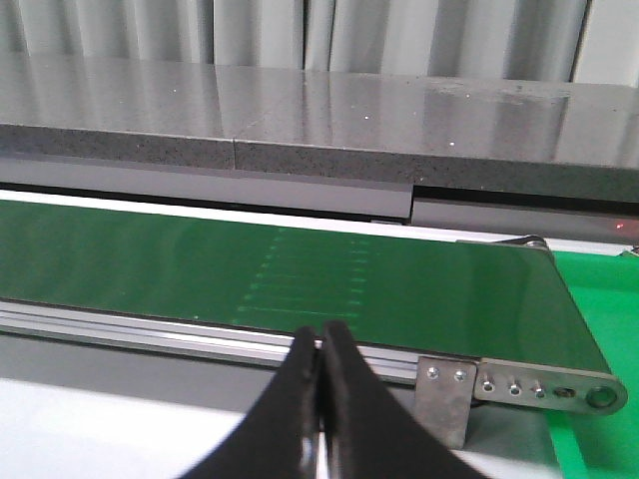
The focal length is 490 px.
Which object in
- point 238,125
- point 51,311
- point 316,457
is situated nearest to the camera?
point 316,457

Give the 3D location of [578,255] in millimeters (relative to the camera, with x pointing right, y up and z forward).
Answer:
(260, -28, 492)

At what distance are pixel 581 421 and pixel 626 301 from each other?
7.37 inches

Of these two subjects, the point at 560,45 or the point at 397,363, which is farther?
the point at 560,45

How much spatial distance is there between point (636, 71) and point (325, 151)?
870mm

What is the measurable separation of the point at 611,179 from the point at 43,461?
58.3 centimetres

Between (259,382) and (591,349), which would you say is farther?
(259,382)

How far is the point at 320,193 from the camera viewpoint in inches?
24.59

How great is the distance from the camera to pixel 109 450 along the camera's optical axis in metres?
0.313

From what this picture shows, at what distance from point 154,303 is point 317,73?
91.9cm

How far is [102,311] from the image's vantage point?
0.327 meters

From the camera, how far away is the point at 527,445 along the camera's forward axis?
32.4 centimetres

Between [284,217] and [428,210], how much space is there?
0.184 meters

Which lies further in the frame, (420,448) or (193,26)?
(193,26)

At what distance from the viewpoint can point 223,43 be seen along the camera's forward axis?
123.9 cm

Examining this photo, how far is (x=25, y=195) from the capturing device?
679 mm

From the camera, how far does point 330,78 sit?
107.3 cm

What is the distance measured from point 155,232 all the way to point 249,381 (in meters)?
0.156

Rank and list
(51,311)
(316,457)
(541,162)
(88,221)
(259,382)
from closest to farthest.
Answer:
(316,457)
(51,311)
(259,382)
(88,221)
(541,162)

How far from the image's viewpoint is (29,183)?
0.692 metres

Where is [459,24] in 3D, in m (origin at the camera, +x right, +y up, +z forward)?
(0.336, 0.477, 1.162)

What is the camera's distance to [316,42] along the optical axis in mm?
1183

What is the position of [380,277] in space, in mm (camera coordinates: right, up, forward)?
(49, -38, 373)
